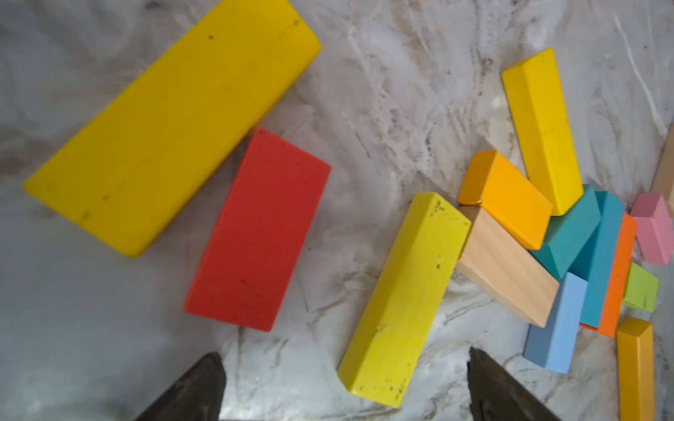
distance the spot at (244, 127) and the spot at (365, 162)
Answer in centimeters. Roughly 5.5 centimetres.
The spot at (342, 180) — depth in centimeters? It's about 11.8 centimetres away.
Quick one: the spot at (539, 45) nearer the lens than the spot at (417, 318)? no
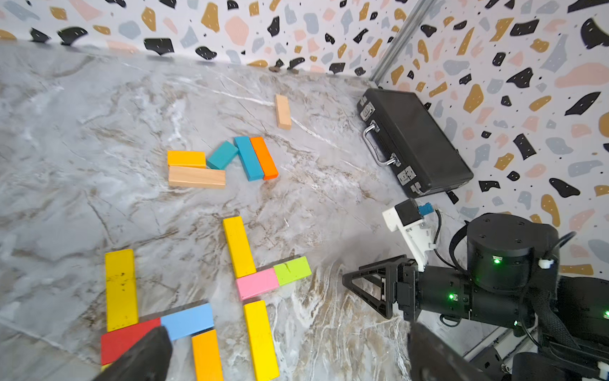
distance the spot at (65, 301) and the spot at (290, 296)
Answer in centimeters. Roughly 28.5 centimetres.
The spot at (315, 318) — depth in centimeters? It's about 36.7 centimetres away.
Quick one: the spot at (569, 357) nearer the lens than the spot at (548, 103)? yes
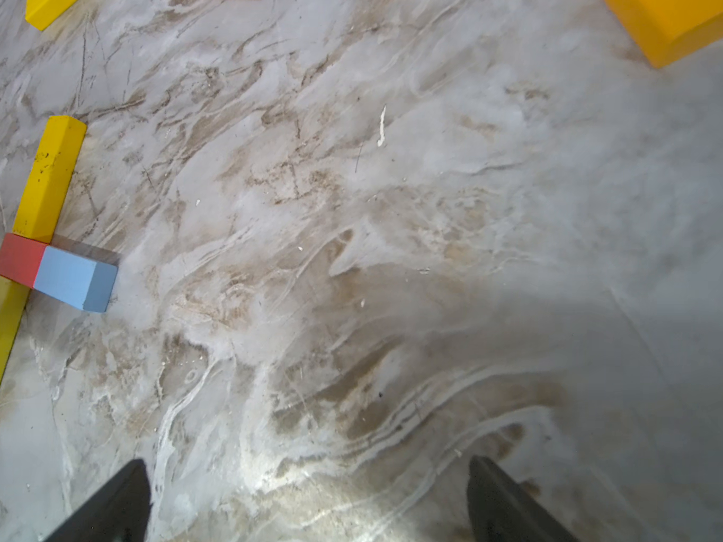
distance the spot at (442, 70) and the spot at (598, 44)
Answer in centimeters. Roughly 5.5 centimetres.
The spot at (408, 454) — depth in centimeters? It's about 13.7 centimetres away.
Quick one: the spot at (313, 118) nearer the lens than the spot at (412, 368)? no
